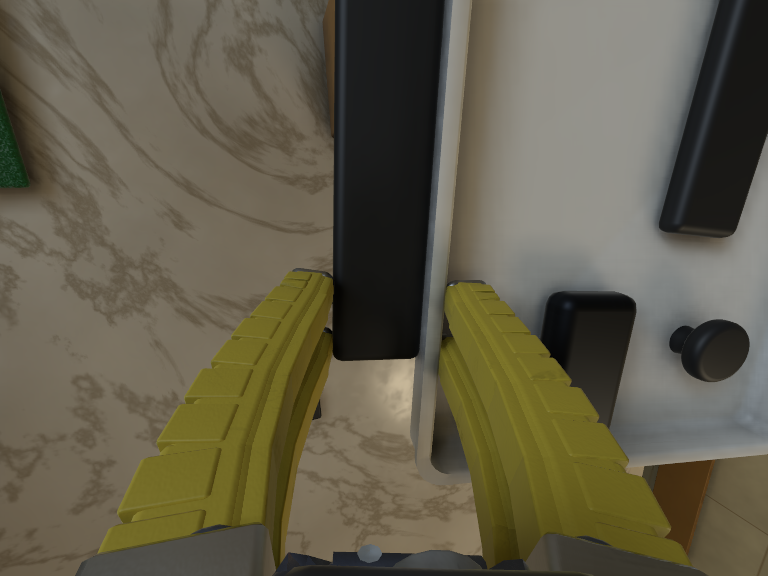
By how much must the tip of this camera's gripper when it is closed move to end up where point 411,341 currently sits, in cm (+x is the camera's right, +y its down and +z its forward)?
(1.2, 1.0, 0.6)

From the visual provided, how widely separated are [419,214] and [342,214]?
3.4cm

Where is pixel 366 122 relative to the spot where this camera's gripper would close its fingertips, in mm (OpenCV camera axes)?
(-8, -84, -19)

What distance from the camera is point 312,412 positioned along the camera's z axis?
11.9 cm

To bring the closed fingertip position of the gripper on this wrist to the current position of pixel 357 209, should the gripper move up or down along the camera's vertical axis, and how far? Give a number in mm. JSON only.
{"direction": "up", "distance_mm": 50}

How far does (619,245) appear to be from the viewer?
168 mm

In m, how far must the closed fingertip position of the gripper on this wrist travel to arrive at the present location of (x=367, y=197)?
0.06

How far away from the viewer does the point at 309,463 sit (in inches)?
21.39

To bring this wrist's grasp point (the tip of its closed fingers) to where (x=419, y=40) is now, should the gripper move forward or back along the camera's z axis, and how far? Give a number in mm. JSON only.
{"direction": "back", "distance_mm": 23}

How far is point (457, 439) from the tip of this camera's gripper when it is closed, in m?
0.09

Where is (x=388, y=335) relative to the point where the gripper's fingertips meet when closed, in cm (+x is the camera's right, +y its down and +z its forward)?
(0.1, 0.7, 0.3)

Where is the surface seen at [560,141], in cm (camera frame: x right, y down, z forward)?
(8.6, -7.1, 15.1)

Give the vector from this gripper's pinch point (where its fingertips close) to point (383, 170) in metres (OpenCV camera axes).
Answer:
(-0.001, -0.066, -0.014)

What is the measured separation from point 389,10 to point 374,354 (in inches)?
5.62

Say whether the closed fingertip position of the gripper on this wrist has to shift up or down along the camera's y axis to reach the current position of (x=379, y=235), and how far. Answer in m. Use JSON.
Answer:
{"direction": "up", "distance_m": 0.039}

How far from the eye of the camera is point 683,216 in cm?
15.6

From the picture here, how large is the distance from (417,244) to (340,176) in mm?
45

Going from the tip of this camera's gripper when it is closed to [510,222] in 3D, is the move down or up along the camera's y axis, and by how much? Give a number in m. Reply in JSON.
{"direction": "up", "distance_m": 0.049}

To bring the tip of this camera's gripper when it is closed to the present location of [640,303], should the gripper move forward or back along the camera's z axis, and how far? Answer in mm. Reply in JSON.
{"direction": "forward", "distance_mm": 33}

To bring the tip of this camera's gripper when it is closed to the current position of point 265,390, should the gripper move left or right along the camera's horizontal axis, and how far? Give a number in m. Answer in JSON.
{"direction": "left", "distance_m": 0.031}
